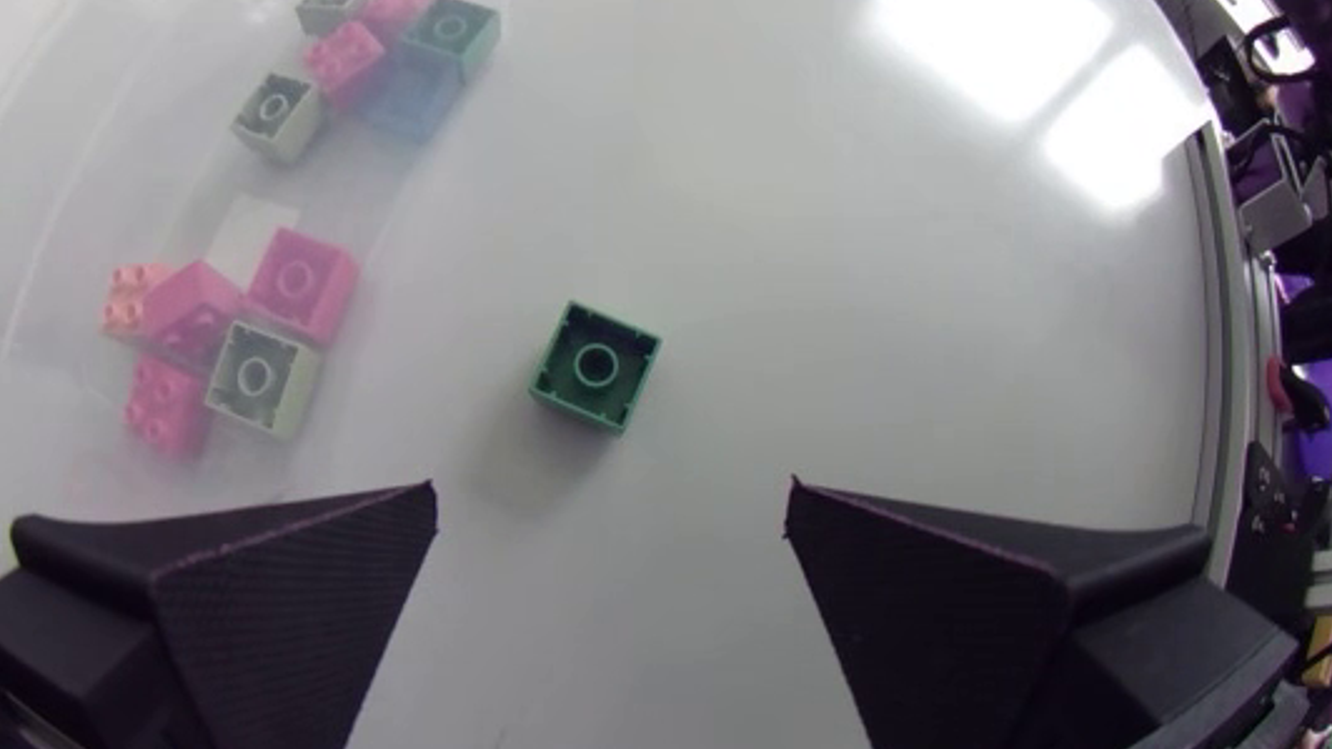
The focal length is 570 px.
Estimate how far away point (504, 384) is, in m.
0.192
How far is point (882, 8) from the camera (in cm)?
25.3
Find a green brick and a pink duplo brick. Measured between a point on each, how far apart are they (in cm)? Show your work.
Green brick: pixel (597, 359), depth ~ 17.9 cm
Pink duplo brick: pixel (309, 271), depth ~ 17.4 cm
Difference across the image ~ 10.4 cm
Depth difference = 17.9 - 17.4 = 0.5 cm
Straight-line distance = sqrt(difference across the image**2 + depth difference**2) = sqrt(10.4**2 + 0.5**2) = 10.4 cm
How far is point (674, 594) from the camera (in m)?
0.176
